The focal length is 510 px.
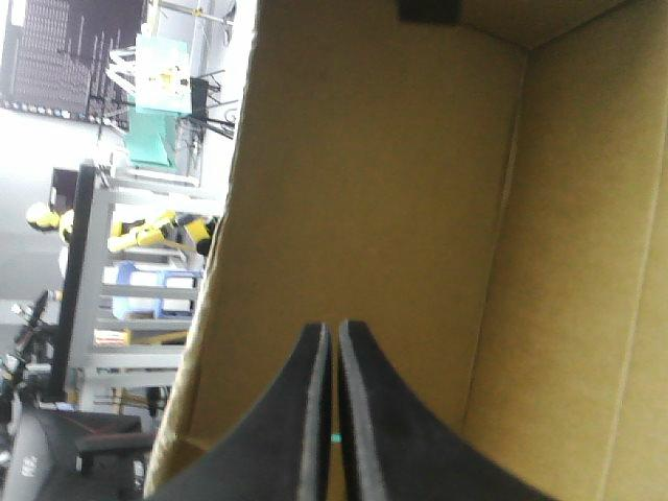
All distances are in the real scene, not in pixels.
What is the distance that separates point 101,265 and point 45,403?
488 millimetres

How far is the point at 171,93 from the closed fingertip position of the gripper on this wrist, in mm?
3279

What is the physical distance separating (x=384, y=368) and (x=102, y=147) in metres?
4.280

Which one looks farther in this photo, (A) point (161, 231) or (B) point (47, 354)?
(A) point (161, 231)

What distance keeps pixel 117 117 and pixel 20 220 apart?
125.7cm

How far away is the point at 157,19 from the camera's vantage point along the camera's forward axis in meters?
3.983

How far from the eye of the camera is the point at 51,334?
1.833 metres

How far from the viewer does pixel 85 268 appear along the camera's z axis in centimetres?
159.9

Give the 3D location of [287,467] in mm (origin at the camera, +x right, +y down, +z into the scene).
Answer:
(-5, 30, 65)

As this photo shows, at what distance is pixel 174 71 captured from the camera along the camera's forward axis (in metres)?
3.121

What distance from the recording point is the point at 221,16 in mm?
4213

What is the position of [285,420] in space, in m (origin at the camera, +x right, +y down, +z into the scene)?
(-0.007, 0.029, 0.077)

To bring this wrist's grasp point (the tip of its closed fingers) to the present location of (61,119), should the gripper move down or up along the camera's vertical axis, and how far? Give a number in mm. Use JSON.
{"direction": "up", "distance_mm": 868}

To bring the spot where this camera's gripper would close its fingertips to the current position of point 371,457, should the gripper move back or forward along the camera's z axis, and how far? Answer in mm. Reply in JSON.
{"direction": "back", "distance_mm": 53}

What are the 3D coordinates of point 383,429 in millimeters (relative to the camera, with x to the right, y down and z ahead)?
(8, 29, 75)

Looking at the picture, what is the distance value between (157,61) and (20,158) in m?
1.790

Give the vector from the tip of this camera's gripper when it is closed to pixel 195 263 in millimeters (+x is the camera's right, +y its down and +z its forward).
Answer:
(-971, 249, 3617)

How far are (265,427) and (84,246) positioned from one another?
166.0 centimetres

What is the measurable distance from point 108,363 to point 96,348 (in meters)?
0.071

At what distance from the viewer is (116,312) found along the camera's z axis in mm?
3417

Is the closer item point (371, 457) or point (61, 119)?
point (371, 457)

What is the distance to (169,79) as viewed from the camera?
3.121 metres

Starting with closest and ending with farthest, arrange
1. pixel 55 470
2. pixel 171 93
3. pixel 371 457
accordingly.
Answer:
pixel 371 457, pixel 55 470, pixel 171 93

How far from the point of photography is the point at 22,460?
4.399 ft

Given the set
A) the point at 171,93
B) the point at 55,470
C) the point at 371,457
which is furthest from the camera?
the point at 171,93

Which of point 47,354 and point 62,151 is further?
point 62,151

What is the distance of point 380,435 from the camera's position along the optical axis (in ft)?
0.238
